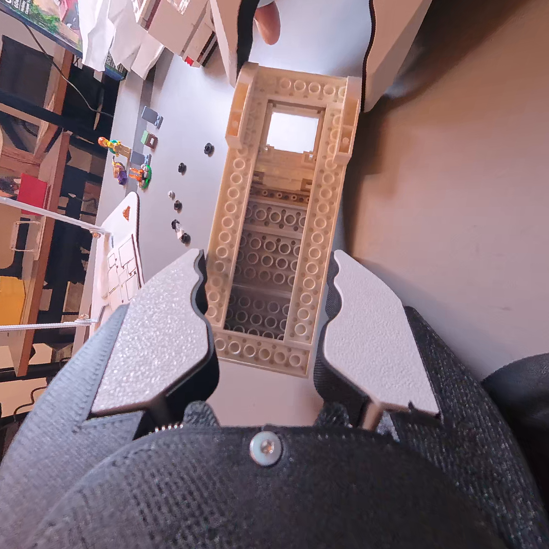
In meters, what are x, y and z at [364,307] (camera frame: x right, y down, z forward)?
(0.031, 0.011, 0.091)

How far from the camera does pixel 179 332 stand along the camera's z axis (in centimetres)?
7.9

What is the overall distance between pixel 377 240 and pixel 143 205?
0.319 metres

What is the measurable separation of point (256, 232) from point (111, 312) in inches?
12.58

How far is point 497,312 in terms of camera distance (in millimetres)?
101

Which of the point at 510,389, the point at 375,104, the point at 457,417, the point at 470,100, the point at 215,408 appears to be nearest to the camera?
the point at 457,417

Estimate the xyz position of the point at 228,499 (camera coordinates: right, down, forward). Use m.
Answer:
(-0.008, 0.037, 0.044)

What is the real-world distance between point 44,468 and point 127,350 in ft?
0.092

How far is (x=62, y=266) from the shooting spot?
1373 millimetres

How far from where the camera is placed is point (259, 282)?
0.141m

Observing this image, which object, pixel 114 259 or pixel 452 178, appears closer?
pixel 452 178

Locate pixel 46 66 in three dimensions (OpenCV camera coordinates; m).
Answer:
(-1.587, -1.448, 1.741)

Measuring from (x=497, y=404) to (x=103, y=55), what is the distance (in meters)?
0.558

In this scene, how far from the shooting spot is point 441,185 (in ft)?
0.386

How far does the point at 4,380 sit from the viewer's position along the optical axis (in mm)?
1412

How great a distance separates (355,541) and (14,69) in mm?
2720

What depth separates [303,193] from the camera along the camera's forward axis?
0.466ft

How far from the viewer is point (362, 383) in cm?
6.7

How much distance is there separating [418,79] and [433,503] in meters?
0.164

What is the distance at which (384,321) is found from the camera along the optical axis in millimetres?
86

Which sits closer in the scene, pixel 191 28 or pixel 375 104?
pixel 375 104

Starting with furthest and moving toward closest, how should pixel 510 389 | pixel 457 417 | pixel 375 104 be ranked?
1. pixel 375 104
2. pixel 510 389
3. pixel 457 417

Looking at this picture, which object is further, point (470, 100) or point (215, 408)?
point (215, 408)
